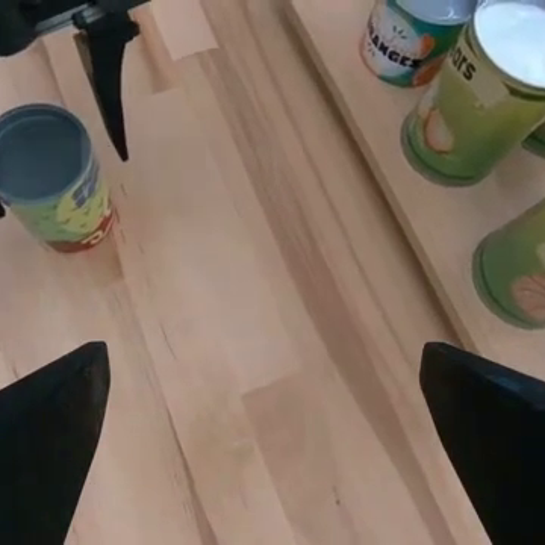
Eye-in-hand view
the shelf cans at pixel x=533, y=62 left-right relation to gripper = right
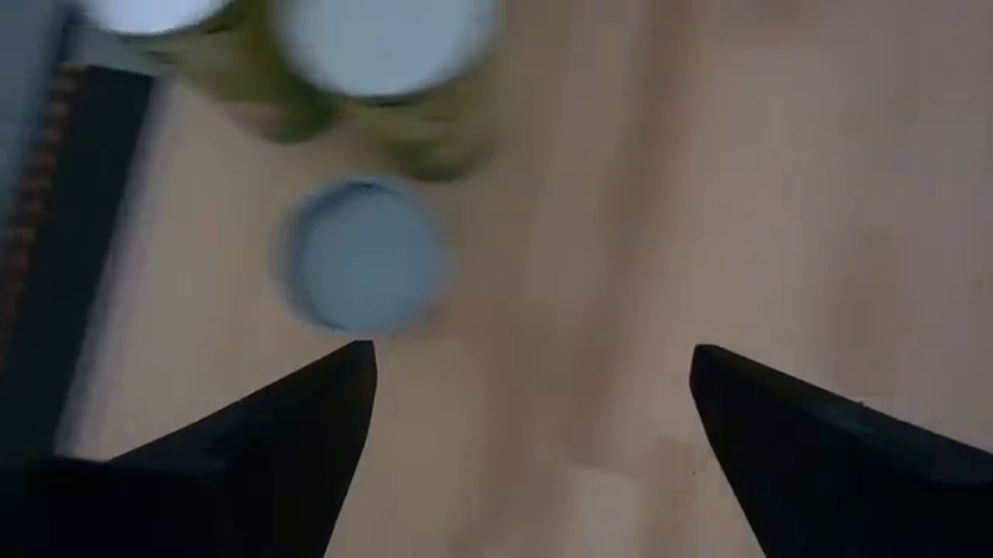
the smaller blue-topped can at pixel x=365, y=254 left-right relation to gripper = left
